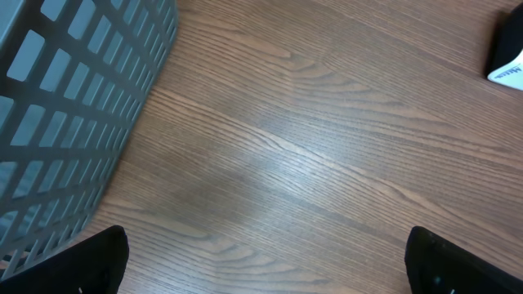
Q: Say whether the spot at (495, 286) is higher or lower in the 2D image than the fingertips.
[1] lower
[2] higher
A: [1]
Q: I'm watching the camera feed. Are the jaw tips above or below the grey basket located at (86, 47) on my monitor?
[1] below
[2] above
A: [1]
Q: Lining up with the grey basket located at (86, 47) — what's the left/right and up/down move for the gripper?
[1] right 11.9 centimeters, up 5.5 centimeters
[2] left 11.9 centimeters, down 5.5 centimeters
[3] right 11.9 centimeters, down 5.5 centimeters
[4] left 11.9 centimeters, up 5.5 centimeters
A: [4]
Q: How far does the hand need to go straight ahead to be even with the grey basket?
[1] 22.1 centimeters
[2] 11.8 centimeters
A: [2]
